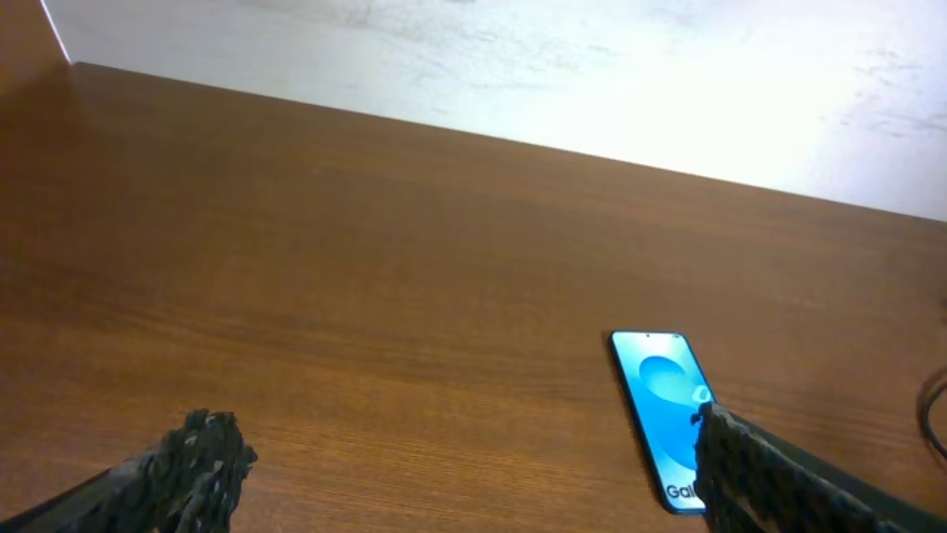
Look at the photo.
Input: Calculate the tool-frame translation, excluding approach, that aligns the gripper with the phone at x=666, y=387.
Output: right: 16.2cm, down: 19.6cm
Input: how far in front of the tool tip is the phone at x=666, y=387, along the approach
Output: 24.8cm
